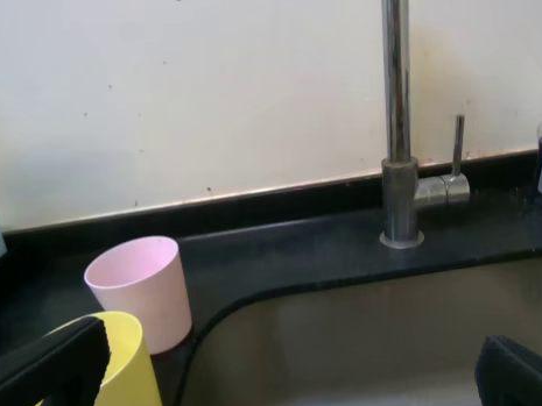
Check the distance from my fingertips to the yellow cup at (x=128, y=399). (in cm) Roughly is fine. 16 centimetres away.
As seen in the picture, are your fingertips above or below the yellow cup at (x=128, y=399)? In the picture, the fingertips are above the yellow cup at (x=128, y=399).
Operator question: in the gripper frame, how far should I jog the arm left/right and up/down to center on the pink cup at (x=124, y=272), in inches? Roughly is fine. The alignment correction needed for the pink cup at (x=124, y=272) in the end effector's frame is 6 inches to the left and 5 inches down.
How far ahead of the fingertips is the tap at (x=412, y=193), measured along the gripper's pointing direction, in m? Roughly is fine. Estimated 0.30 metres.
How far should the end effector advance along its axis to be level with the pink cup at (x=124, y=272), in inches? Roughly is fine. About 8 inches.
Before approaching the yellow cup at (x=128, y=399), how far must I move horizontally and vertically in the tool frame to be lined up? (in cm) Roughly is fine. Move 9 centimetres to the left and 11 centimetres down.
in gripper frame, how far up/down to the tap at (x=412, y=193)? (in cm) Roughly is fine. The up/down move of the end effector in its own frame that lines it up with the tap at (x=412, y=193) is 10 centimetres down.
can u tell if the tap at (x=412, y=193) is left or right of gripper My answer: right.
